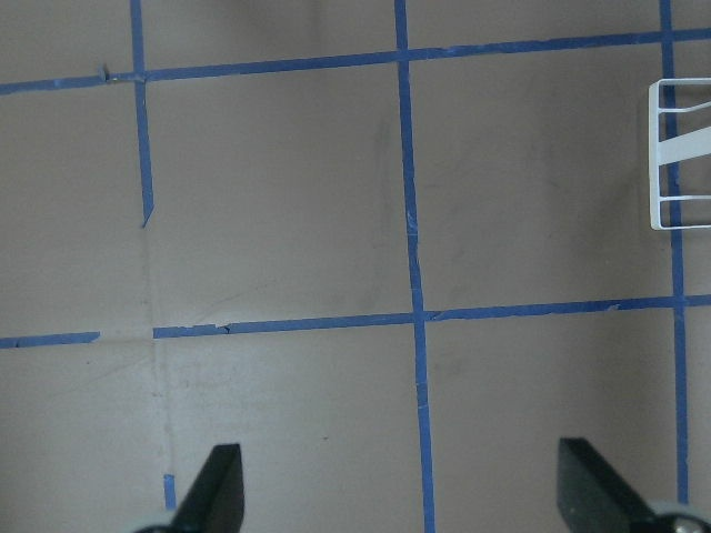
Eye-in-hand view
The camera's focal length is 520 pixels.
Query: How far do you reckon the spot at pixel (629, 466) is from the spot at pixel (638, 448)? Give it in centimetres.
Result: 2.0 cm
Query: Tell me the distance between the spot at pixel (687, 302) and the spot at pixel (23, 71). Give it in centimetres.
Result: 65.3 cm
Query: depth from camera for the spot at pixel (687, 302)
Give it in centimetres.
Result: 47.4 cm
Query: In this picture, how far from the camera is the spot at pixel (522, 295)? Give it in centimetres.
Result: 47.9 cm
